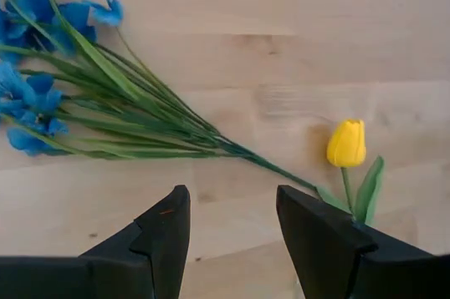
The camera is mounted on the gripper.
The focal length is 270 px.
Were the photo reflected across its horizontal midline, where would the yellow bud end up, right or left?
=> Right
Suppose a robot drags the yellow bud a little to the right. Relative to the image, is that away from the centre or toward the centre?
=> Away from the centre
